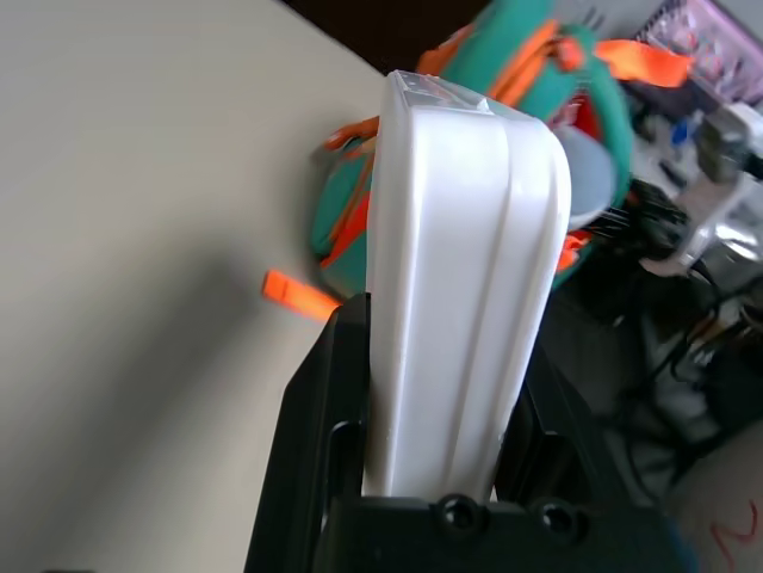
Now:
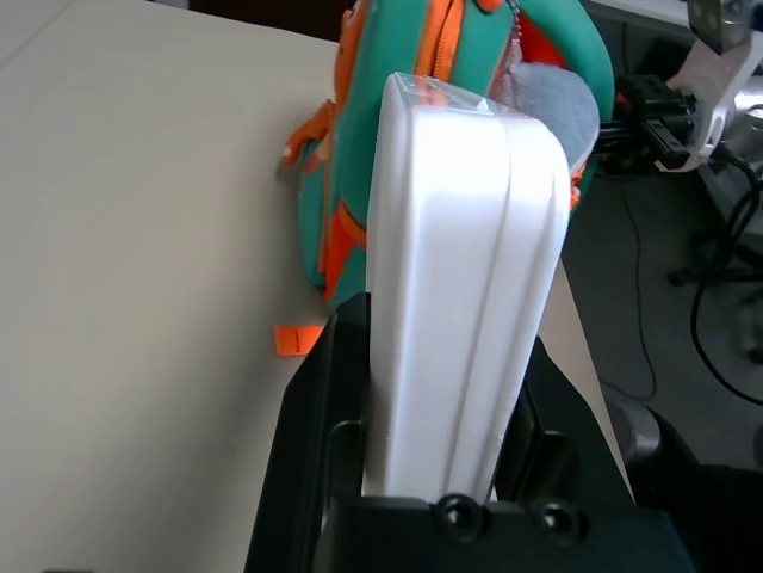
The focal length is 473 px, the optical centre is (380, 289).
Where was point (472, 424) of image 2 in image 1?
moved
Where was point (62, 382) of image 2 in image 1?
[64, 231]
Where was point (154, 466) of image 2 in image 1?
[121, 332]
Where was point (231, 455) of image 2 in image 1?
[194, 352]
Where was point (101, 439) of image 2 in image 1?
[81, 292]
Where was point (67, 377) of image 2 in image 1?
[70, 230]
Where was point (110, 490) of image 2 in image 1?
[72, 335]
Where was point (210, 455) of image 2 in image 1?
[175, 344]
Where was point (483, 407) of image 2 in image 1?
moved
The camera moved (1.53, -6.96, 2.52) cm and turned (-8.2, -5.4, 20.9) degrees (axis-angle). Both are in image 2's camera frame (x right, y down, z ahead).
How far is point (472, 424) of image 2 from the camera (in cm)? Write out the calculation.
Same point in image 1: it moved, so can't triangulate
Depth by eye ~ 8.9 cm
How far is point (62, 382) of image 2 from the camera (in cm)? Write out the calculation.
Same point in image 1: (64, 231)
Lens distortion: small
Corrected for the turn = (64, 231) rotated by (8.2, 5.4, -20.9) degrees = (110, 272)
Shift in y = 272 - 382 = -110 px
Pixels from centre = 272 - 289 = -17 px
Depth = (focal length * move down - pixels from centre * move ahead) / shift = (473 * (-6.96) - (-17) * 2.52) / (-110) = (-3292.08 - (-42.84)) / (-110) = -3249.24 / (-110) = 29.5 cm
